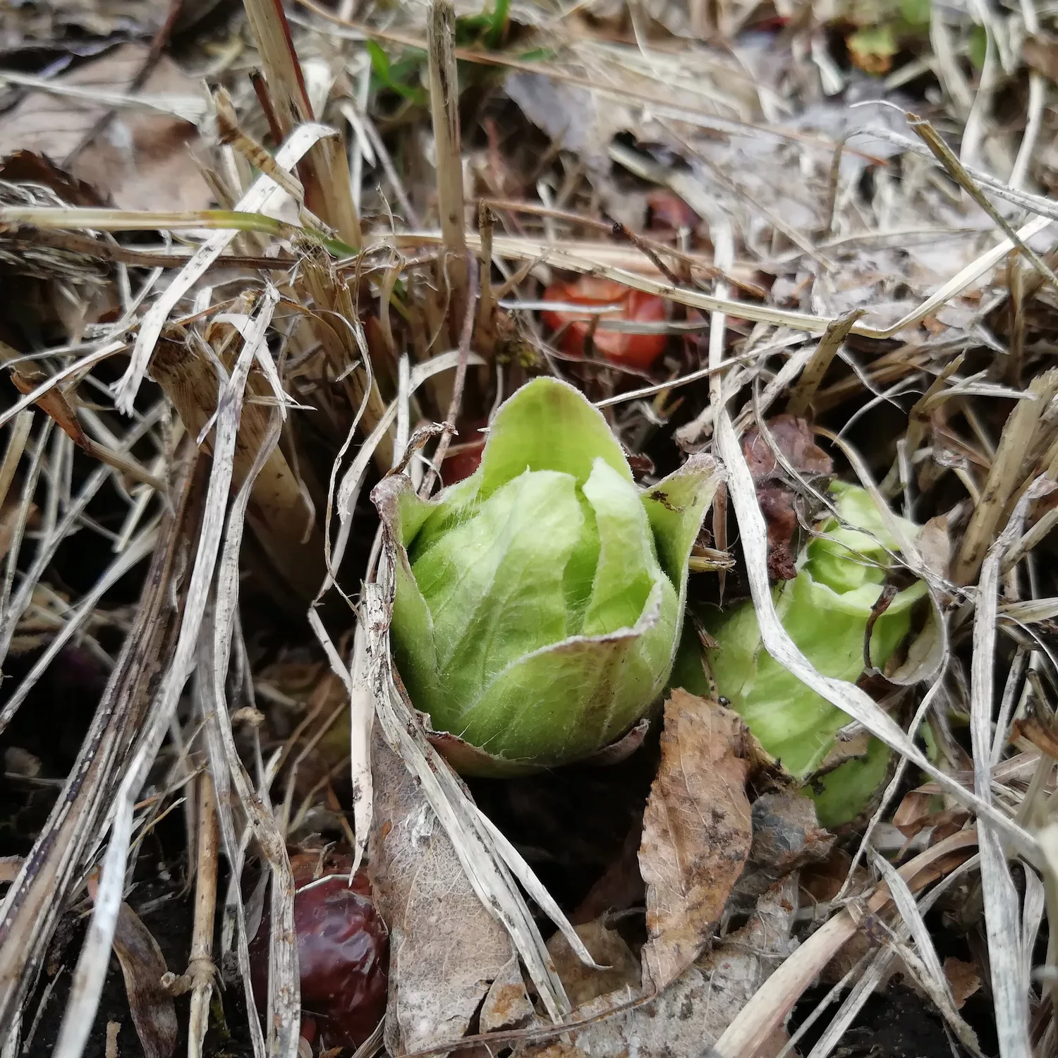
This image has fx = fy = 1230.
[request] How much jaw opening does the small green sprout located at (542, 584) require? Use a full sentence.
[reply] For the small green sprout located at (542, 584), the width is 3 cm.
[request] depth from camera for the curled brown leaf located at (692, 831)
Use a full sentence.
[reply] Relative to the camera, the curled brown leaf located at (692, 831) sits at a depth of 14 cm.
[request] I'd like the distance from the camera to the small green sprout located at (542, 584). Use a full sentence.
[reply] In camera coordinates, the small green sprout located at (542, 584) has a depth of 13 cm.
[request] i wonder if the fallen dark red fruit located at (332, 960) is wider than 3.7 cm
Answer yes or no.
[reply] No
